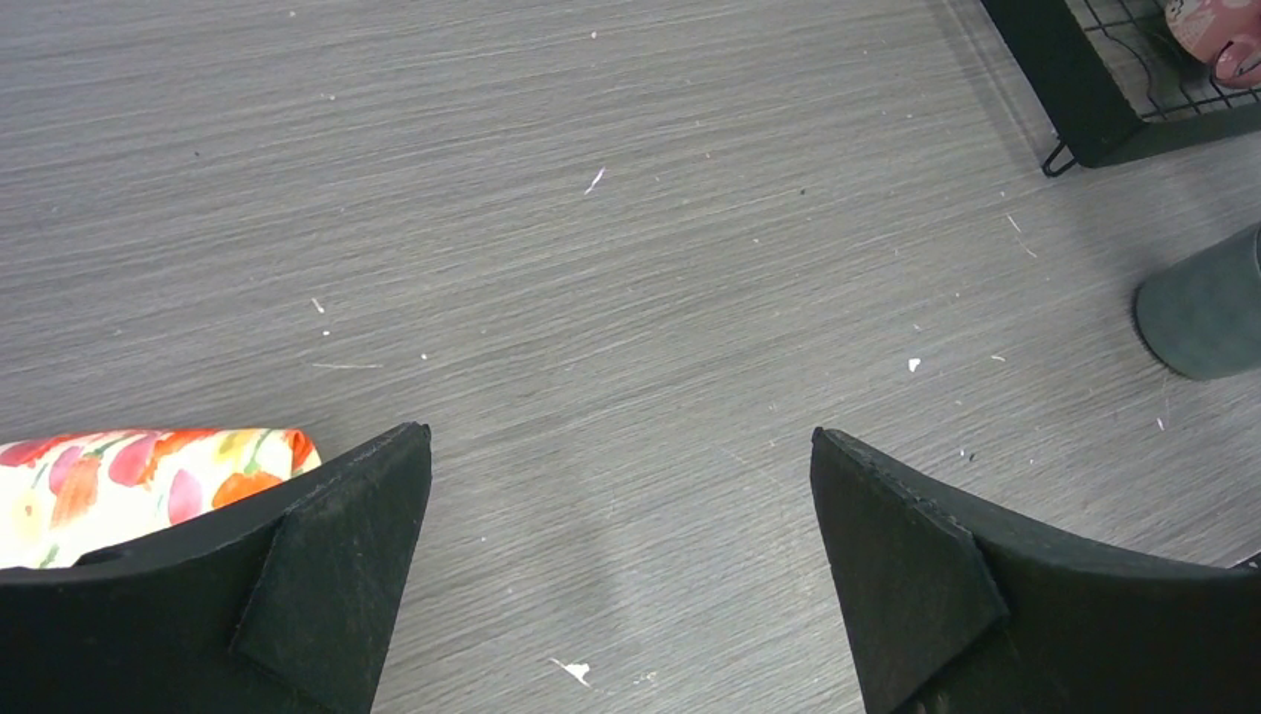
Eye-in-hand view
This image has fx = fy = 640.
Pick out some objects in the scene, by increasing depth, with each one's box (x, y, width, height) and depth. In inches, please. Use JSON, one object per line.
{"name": "colorful patterned cloth", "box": [0, 430, 320, 138], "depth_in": 10.8}
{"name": "dark green cup", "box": [1135, 226, 126, 155], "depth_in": 16.4}
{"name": "black metal dish rack", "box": [981, 0, 280, 177], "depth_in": 16.8}

